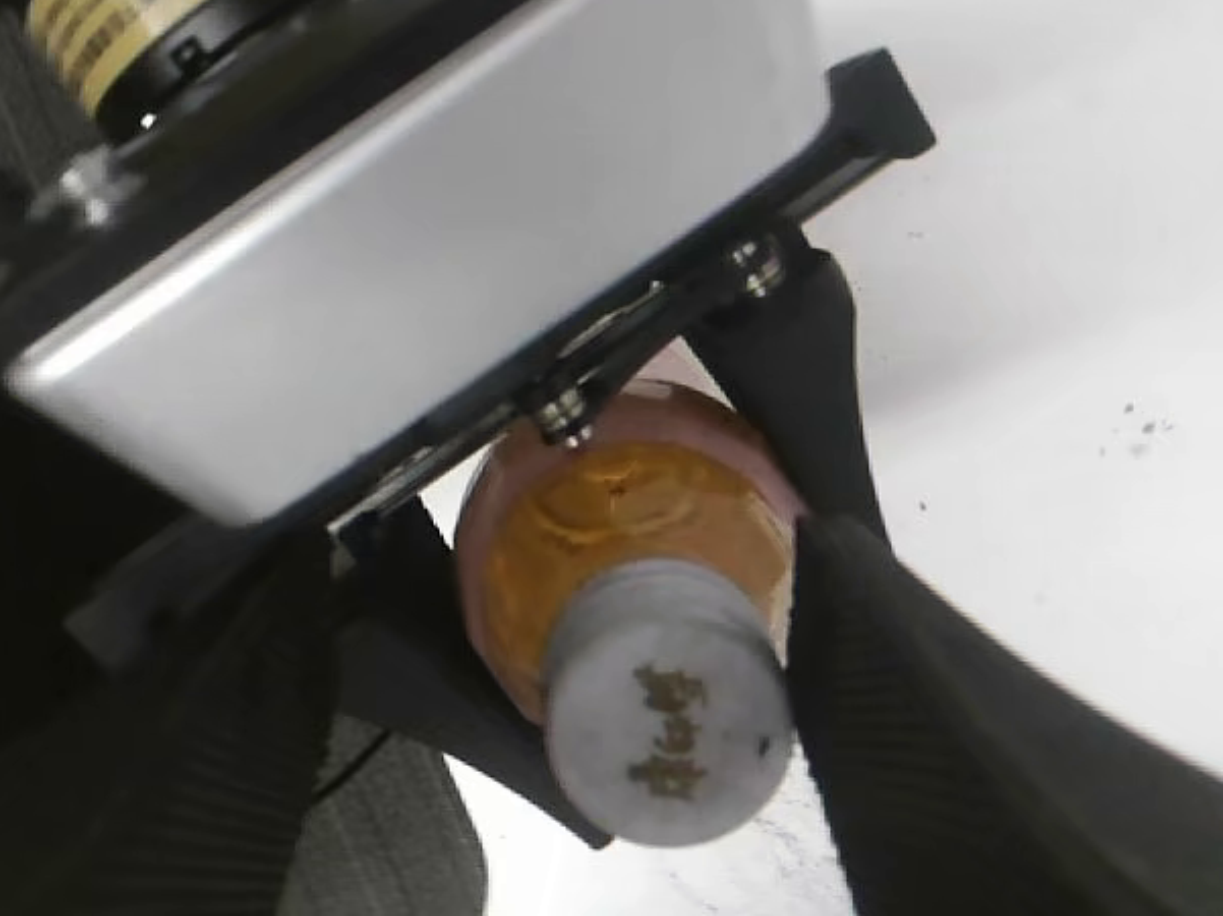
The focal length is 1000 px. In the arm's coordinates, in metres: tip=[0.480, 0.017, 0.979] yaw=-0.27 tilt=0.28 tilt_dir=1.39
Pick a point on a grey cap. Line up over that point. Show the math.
Grey cap: at (668, 723)
Where the gripper would land: (568, 600)
Offset right in the image ≈ 0.011 m
Offset up in the image ≈ -0.010 m
Image right, in the arm's axes = (cos(yaw), sin(yaw)) = (cos(-0.27), sin(-0.27)) = (0.964, -0.267)
Image up, in the arm's axes = (-sin(yaw), cos(yaw)) = (0.267, 0.964)
Move = offset right * image right + offset up * image up = 0.011 * (0.964, -0.267) + (-0.010) * (0.267, 0.964) = (0.008, -0.013) m
Goal = tip + move = (0.480, 0.017) + (0.008, -0.013) = (0.488, 0.004) m
Distance to move = sqrt(0.008^2 + (-0.013)^2) = 0.015 m
Lined up to begin with (within 0.02 m)? 0.015 < 0.02, so yes
